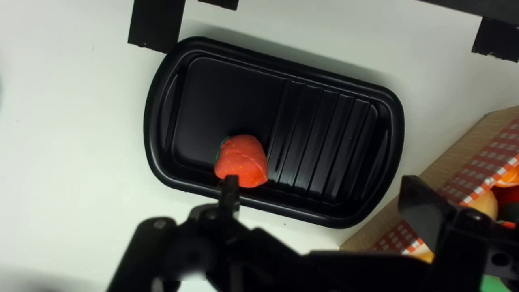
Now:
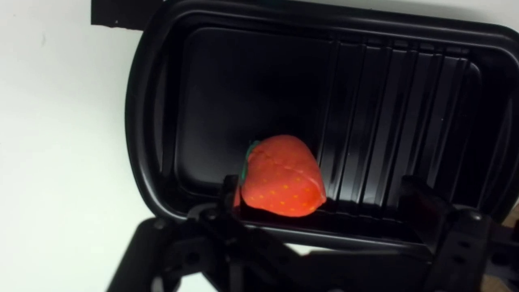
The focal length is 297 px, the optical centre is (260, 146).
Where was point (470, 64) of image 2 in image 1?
[371, 105]
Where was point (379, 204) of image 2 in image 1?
[305, 188]
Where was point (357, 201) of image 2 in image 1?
[291, 184]
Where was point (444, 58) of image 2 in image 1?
[355, 99]
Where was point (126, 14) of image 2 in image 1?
[152, 40]
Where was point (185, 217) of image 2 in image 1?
[176, 180]
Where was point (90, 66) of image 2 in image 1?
[122, 70]
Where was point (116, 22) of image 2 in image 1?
[144, 44]
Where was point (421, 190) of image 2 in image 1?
on the gripper
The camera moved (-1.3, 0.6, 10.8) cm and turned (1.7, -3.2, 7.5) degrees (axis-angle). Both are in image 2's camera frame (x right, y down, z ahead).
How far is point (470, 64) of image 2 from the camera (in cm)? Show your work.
Same point in image 1: (371, 105)
Lens distortion: small
Corrected for the turn = (371, 105) rotated by (-1.7, 3.2, -7.5) degrees = (384, 98)
Shift in x = 384 - 470 = -86 px
Pixels from centre = 384 - 260 = 124 px
Depth = (focal length * move right - pixels from centre * move ahead) / shift = (297 * (-1.3) - 124 * 10.8) / (-86) = (-386.1 - 1339.2) / (-86) = -1725.3 / (-86) = 20.1 cm
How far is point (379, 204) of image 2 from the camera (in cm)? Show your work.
Same point in image 1: (305, 188)
Lens distortion: small
Corrected for the turn = (305, 188) rotated by (-1.7, 3.2, -7.5) degrees = (328, 190)
Shift in x = 328 - 379 = -51 px
Pixels from centre = 328 - 260 = 68 px
Depth = (focal length * move right - pixels from centre * move ahead) / shift = (297 * (-1.3) - 68 * 10.8) / (-51) = (-386.1 - 734.4) / (-51) = -1120.5 / (-51) = 22.0 cm
